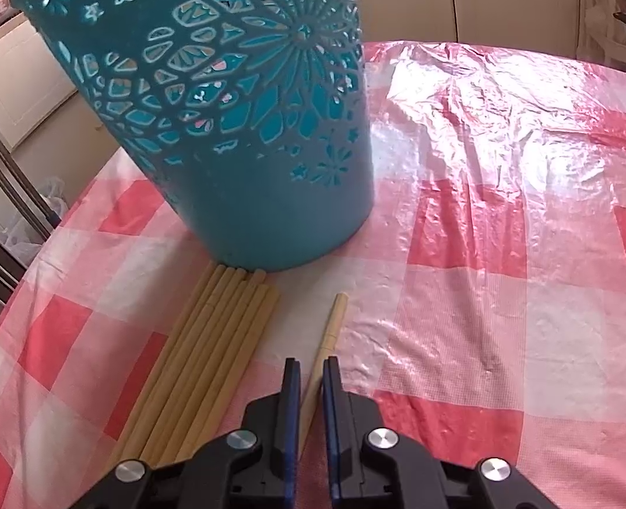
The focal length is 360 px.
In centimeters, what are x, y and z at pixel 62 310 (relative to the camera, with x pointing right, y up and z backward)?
(-16.4, -3.3, -19.0)

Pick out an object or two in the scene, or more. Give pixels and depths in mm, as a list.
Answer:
- single chopstick [327, 341]: 136 mm

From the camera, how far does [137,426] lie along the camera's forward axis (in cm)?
12.6

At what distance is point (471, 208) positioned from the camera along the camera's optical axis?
0.162 metres

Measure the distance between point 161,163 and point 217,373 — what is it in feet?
0.278

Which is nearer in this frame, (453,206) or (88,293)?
(453,206)

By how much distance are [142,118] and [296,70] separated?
0.050 meters

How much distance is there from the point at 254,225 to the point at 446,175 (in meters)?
0.107

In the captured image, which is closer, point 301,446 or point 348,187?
point 301,446

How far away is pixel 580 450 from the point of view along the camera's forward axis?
82 mm

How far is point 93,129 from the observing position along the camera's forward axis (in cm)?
104.7

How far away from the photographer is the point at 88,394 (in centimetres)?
14.6

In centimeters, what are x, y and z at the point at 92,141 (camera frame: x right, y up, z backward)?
(-77.9, 41.8, -106.0)

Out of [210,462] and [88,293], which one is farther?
[88,293]

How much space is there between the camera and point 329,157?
13.1 centimetres

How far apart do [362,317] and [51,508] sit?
17.9 cm

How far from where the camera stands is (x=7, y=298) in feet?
1.229

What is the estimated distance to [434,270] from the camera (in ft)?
0.477
